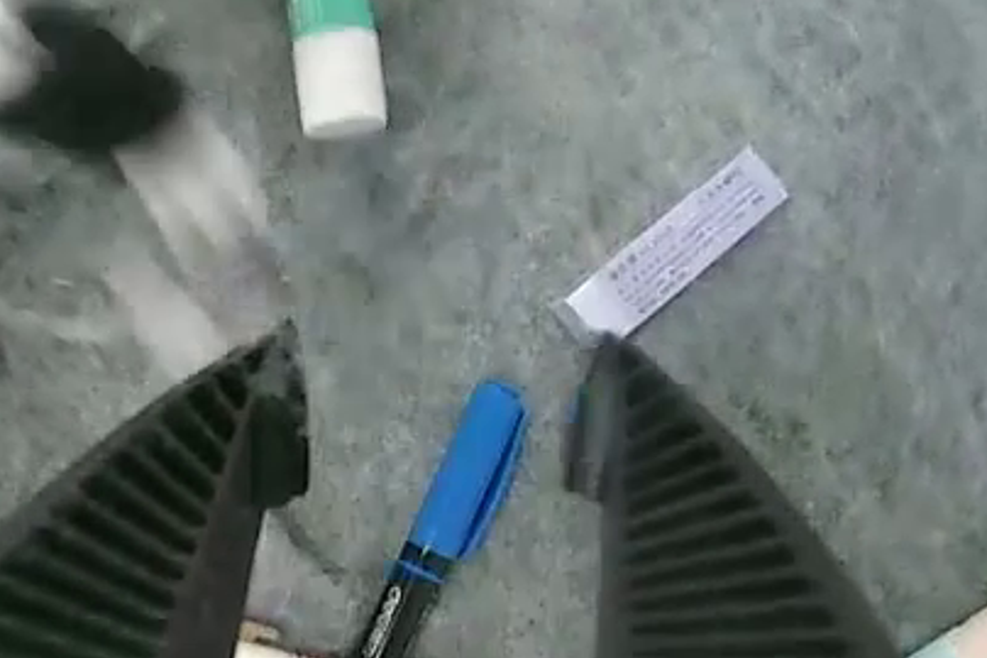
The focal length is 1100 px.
line length the blue pen at (455,495) to the white paper label at (673,243): 8 cm
the white paper label estimated length: 6 cm
